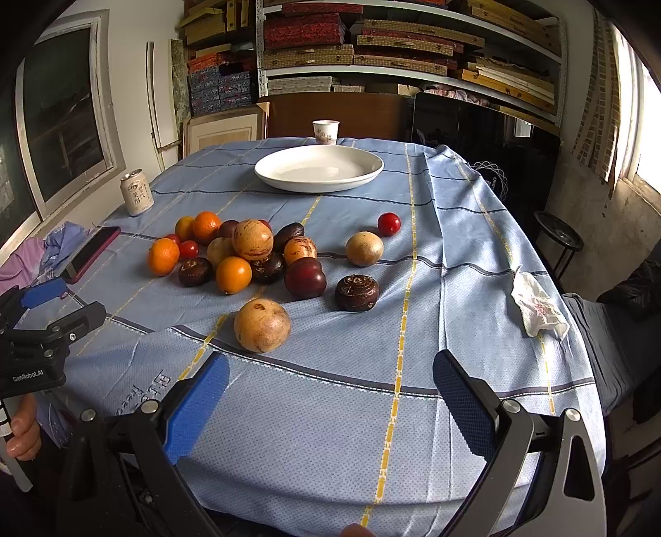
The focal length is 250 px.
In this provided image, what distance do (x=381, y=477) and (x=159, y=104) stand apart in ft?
6.472

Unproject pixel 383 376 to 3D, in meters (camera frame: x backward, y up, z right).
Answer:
(-0.188, -0.075, 0.041)

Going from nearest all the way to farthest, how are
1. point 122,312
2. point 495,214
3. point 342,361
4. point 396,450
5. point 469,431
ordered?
point 469,431 < point 396,450 < point 342,361 < point 122,312 < point 495,214

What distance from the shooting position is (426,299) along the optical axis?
243 millimetres

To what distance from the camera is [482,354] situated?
0.199 metres

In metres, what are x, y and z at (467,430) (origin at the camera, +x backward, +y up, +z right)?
(-0.070, -0.053, 0.048)

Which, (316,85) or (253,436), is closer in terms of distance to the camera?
(253,436)

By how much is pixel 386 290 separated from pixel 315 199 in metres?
0.232

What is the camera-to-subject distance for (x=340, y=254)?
1.009 ft

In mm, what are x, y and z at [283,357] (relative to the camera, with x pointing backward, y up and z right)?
(-196, -61, -39)

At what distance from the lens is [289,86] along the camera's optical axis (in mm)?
1207

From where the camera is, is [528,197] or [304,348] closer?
[304,348]

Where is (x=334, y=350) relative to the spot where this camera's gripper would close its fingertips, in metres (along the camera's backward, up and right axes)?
(-0.077, -0.020, 0.001)

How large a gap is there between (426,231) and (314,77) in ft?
4.673

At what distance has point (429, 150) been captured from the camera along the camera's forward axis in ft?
2.209

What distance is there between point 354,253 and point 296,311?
0.097 meters

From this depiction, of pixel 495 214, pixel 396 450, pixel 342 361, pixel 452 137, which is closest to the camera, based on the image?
pixel 396 450

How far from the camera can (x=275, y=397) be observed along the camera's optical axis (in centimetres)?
16.8

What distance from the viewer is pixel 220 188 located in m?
0.471

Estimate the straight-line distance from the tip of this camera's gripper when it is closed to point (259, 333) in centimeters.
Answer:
7.5

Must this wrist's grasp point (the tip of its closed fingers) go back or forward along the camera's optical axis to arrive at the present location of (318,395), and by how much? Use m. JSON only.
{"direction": "forward", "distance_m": 0.044}

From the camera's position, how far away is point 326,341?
21.2 centimetres

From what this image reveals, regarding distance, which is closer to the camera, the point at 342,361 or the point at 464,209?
the point at 342,361

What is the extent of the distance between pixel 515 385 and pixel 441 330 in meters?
0.092

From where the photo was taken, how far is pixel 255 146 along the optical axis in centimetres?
71.7

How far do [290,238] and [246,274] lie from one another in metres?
0.067

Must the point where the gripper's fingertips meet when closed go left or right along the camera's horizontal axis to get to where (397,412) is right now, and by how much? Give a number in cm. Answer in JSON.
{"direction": "right", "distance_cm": 4.7}
